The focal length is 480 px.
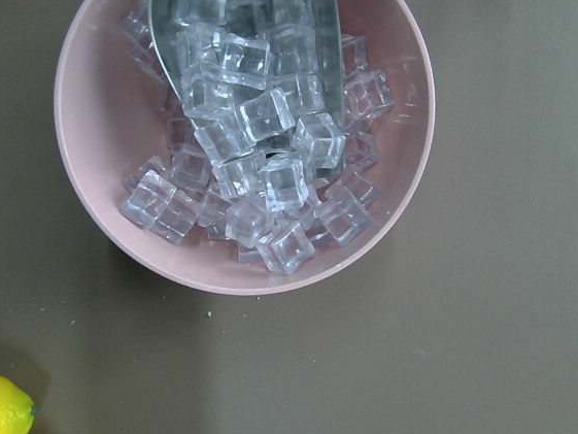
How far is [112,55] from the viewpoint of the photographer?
28.0cm

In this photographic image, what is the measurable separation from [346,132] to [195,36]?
0.108 metres

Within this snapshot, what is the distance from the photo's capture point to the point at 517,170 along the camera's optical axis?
353mm

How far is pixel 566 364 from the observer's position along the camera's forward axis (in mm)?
357

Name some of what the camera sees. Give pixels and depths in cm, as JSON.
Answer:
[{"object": "pink ice bowl", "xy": [87, 180], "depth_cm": 25.7}]

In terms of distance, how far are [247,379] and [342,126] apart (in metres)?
0.200

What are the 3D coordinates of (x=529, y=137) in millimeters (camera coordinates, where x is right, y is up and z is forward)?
(177, 58, 353)

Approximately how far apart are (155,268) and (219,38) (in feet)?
0.419

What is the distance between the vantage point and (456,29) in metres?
0.351

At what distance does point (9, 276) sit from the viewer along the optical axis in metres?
0.342

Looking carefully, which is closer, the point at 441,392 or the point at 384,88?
the point at 384,88

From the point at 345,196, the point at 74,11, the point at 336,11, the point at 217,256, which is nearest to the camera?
the point at 336,11

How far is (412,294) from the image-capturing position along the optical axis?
352 millimetres

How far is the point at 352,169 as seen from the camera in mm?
308

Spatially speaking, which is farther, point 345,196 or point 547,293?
point 547,293

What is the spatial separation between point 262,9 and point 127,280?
208 millimetres

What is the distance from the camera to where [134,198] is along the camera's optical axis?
27.6 centimetres

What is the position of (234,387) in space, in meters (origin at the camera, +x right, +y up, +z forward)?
(-0.040, -0.125, 0.349)
